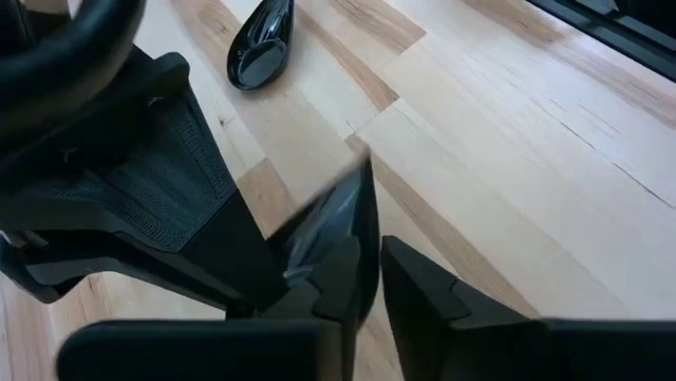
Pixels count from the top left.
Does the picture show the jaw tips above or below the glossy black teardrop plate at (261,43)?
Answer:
Below.
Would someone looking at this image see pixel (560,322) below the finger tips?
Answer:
Yes.
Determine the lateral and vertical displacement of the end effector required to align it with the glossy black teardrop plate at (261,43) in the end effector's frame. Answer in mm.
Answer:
Left 68 mm / up 73 mm.
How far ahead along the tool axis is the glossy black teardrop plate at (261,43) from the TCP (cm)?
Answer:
About 17.0 cm.
